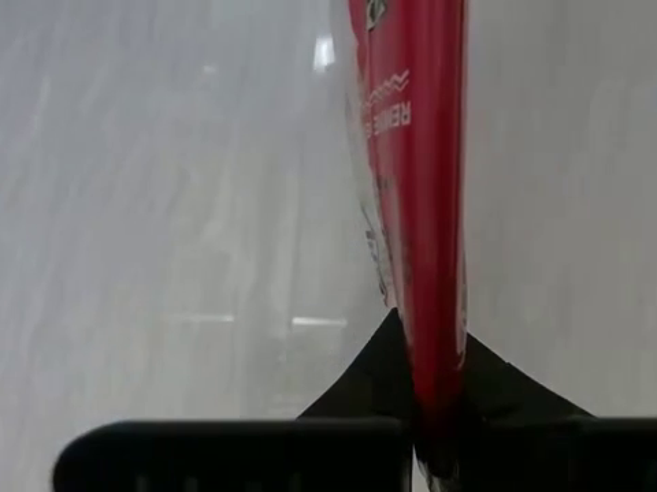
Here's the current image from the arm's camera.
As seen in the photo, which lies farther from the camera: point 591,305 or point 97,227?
point 97,227
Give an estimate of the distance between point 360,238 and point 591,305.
3.8 inches
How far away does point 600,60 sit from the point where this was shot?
7.0 inches
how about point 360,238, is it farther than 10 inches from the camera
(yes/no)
no
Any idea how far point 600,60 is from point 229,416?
8.3 inches
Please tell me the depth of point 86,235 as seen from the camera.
7.5 inches
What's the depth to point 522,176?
6.9 inches
